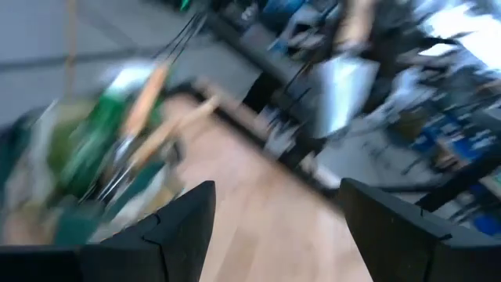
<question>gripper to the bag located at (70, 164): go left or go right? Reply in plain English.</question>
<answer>That's left.</answer>
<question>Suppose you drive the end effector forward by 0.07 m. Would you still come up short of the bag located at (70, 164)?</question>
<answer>yes</answer>
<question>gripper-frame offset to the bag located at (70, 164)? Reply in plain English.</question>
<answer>Go 0.191 m to the left, 0.049 m down and 0.131 m forward.</answer>
